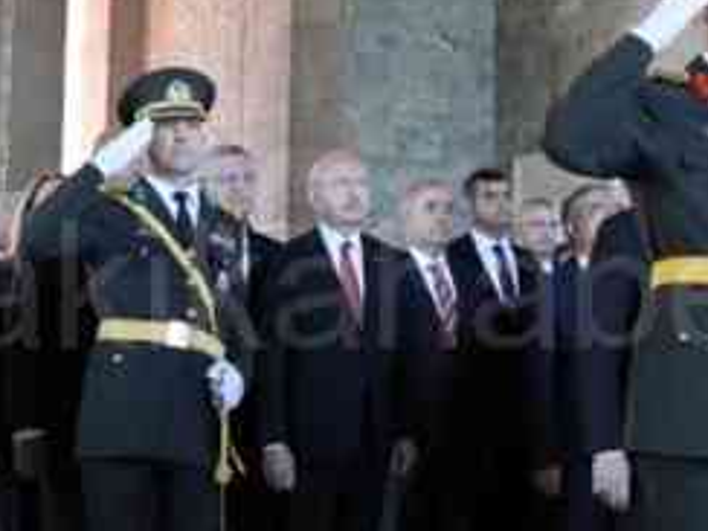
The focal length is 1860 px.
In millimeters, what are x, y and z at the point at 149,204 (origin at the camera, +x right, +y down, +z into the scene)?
(-466, -140, 4346)

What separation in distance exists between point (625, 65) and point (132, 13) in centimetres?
1520

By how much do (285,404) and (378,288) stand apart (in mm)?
434

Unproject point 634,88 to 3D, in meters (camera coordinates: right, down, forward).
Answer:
(0.41, -0.26, 2.68)

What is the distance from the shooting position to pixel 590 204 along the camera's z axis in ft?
17.8

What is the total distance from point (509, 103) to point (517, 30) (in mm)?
606

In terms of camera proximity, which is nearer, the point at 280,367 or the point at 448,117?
the point at 280,367

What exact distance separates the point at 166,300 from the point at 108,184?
0.96 feet

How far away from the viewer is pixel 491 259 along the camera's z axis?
246 inches

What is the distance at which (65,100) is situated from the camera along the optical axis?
17139mm

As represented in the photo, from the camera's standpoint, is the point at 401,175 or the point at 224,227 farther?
the point at 401,175

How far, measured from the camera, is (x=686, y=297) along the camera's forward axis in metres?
2.77

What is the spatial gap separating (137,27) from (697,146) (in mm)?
15105

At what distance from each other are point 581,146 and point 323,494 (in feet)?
8.22

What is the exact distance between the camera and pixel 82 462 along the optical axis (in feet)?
13.9

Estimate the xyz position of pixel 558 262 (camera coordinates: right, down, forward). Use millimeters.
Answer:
(641, -9, 5785)

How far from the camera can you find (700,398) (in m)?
2.69

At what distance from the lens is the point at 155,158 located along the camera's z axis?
4.45 m

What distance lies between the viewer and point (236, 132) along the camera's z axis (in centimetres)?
1496

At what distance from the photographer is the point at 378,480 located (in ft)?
16.9
